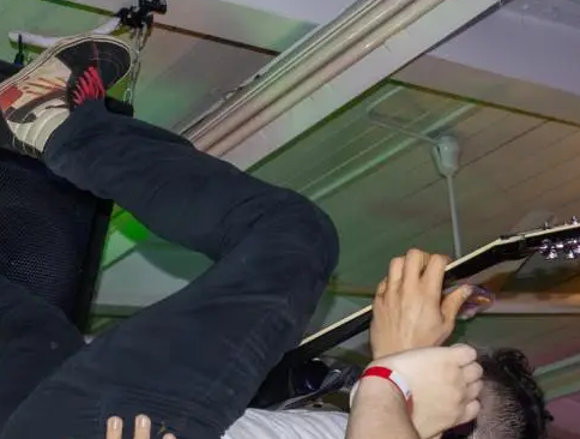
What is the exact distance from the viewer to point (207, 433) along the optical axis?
159cm

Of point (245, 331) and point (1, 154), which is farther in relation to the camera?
point (1, 154)

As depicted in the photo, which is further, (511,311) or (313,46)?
(511,311)

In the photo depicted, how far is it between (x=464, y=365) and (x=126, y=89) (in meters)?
1.61

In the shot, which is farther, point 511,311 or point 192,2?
point 511,311

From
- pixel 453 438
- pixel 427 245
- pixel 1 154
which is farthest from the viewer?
pixel 427 245

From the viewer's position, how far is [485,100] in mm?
2757

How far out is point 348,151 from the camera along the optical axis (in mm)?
3366

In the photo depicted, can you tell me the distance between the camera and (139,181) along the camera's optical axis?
1.76m

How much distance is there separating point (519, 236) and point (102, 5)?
3.46 feet

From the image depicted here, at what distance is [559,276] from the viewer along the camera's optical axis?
409cm

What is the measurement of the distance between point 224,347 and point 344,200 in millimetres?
2119

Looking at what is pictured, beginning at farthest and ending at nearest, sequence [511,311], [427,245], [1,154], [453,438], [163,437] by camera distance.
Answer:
[427,245], [511,311], [1,154], [453,438], [163,437]

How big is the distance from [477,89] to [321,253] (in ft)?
3.82

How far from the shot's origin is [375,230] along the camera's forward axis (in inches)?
150

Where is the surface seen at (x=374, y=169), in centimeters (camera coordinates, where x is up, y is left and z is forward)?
(15, -26, 347)

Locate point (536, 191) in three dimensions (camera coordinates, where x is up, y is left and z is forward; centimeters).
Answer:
(9, -77, 355)

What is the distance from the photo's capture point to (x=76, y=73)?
84.6 inches

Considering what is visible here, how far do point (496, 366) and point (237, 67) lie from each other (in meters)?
1.21

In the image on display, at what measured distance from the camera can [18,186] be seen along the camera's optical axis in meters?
2.47

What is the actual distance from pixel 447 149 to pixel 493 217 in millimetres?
526

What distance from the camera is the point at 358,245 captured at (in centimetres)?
390

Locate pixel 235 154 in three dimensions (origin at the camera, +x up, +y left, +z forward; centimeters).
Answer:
(17, 14, 295)
